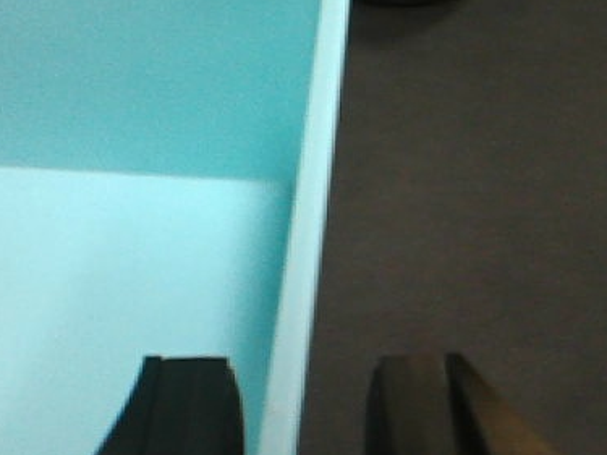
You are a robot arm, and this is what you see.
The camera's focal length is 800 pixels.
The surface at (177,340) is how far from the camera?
Depth: 22.5 centimeters.
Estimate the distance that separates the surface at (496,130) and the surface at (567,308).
About 18.6 centimeters apart.
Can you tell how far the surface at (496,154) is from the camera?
Looks like 67.3 centimeters.
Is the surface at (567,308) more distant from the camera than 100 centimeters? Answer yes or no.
no
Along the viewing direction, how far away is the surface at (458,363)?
Its depth is about 11.4 centimeters.
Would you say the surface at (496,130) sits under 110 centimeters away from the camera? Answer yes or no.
yes
